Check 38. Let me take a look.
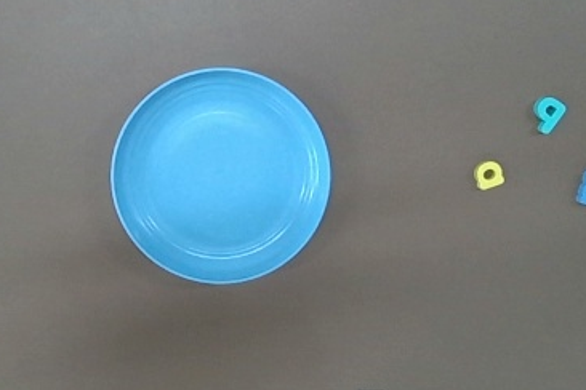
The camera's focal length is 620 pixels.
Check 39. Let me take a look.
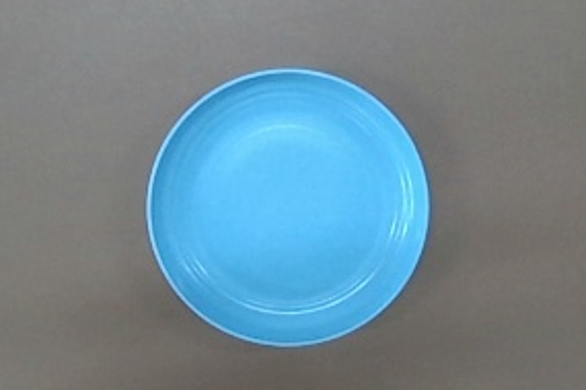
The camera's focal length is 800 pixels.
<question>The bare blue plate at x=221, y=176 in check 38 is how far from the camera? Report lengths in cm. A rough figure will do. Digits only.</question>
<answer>57</answer>
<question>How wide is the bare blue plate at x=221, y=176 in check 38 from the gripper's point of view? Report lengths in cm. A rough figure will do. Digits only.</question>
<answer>20</answer>
